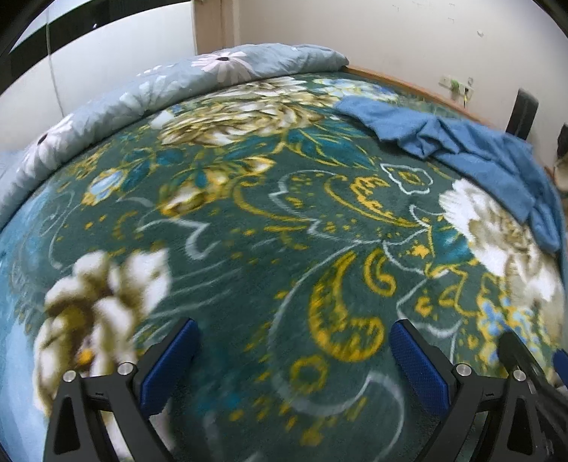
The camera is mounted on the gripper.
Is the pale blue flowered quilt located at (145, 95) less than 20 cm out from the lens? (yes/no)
no

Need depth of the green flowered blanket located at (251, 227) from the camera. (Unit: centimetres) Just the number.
15.0

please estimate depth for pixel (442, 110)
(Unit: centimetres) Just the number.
37.8

